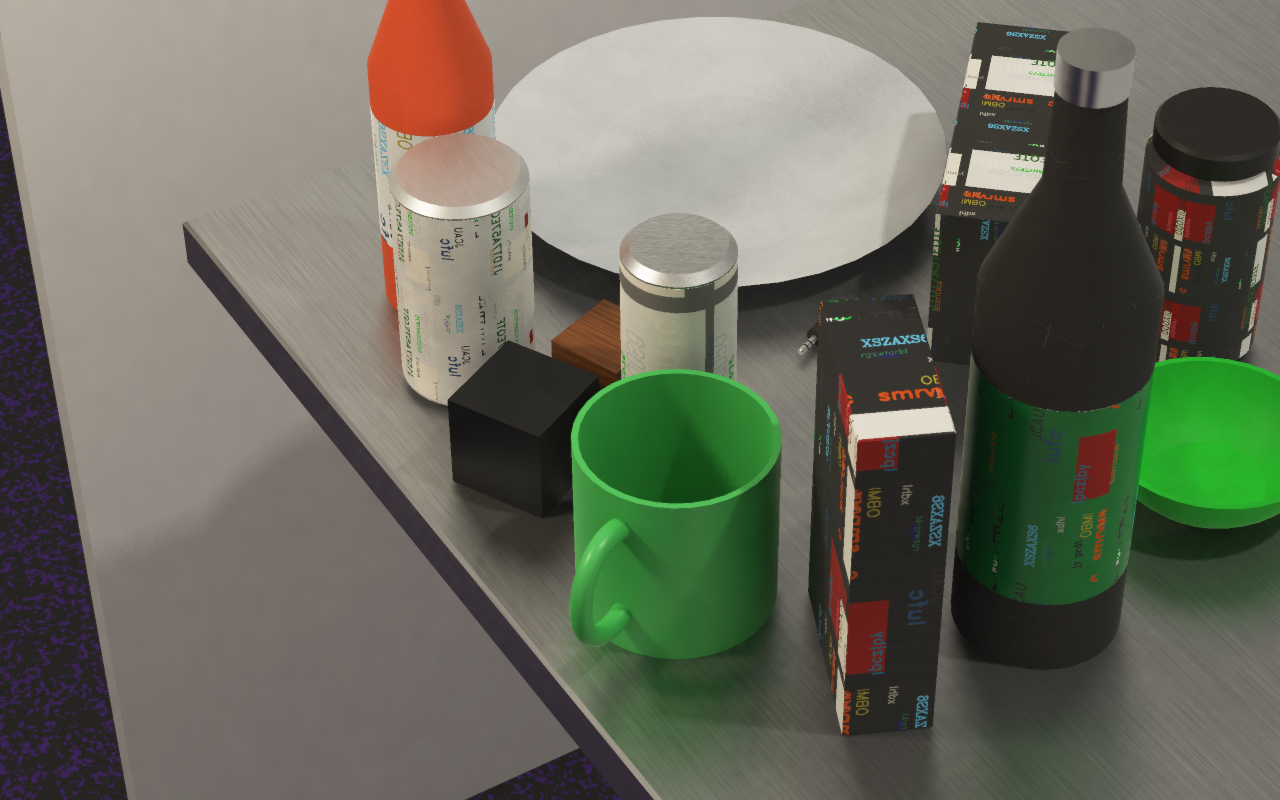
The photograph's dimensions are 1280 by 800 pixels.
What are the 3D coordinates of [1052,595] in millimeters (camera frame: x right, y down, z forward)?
(177, 84, 1279)

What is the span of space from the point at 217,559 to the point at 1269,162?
0.907 metres

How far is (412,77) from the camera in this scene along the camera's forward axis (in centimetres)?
140.3

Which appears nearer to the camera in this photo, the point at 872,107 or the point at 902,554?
the point at 902,554

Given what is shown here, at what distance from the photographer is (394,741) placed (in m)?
2.257

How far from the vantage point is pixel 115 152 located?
1804 mm

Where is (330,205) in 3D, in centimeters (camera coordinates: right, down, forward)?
(-16.3, -10.3, 157.2)

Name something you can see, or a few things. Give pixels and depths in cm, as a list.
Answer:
- mug (680, 550): 127.3 cm
- bowl (1212, 443): 141.6 cm

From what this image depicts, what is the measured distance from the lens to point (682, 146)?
160.2 centimetres

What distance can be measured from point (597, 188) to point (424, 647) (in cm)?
71.8

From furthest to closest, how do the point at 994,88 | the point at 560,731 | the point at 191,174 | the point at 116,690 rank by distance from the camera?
the point at 560,731 > the point at 116,690 > the point at 191,174 > the point at 994,88

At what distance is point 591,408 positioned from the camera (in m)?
1.309

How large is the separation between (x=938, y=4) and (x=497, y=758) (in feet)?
2.796

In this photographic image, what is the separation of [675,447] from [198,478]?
71.3cm

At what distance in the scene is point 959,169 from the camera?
143.8 centimetres

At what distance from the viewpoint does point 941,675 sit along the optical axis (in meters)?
1.307

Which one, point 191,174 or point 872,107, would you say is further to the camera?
point 191,174

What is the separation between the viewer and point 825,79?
1634 mm
